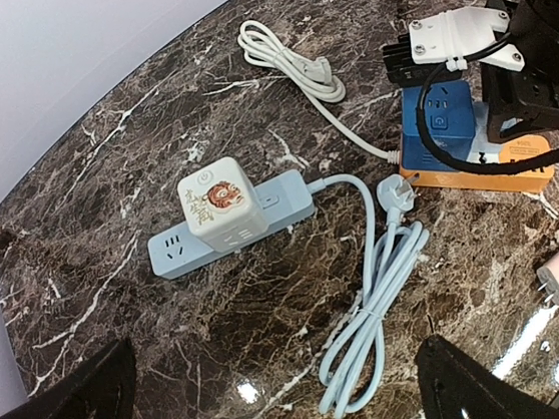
**Question:** If a push sent the blue cube socket seen at 448,103 sliding toward the white adapter seen at 218,198, which direction would it head from the camera's viewpoint, left or right?
**Answer:** left

**Question:** If the white adapter seen at 218,198 were moved slightly leftward in the frame, would it get farther from the blue cube socket seen at 448,103 in the image?
**Answer:** yes

